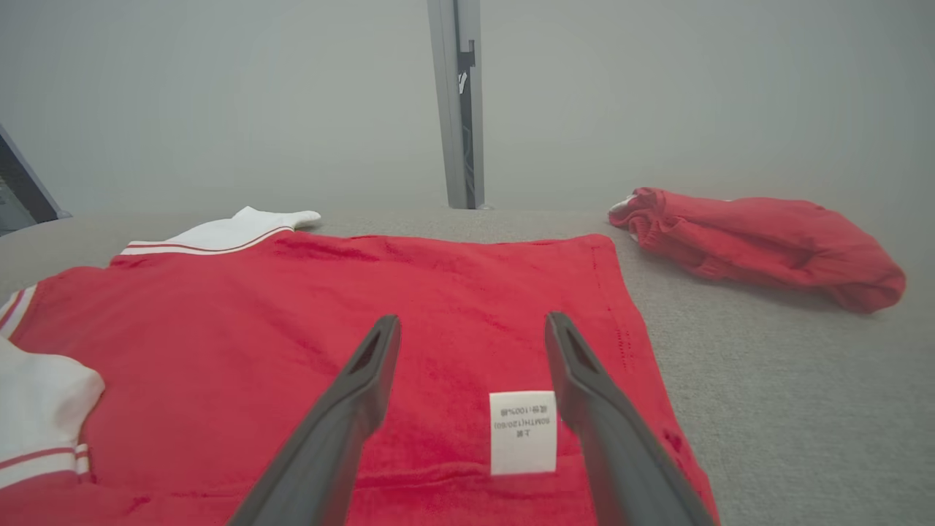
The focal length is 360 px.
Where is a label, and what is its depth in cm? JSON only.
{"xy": [523, 431], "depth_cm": 14.2}
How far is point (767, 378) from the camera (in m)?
0.187
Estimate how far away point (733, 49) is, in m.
0.483
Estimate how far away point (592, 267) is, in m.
0.259
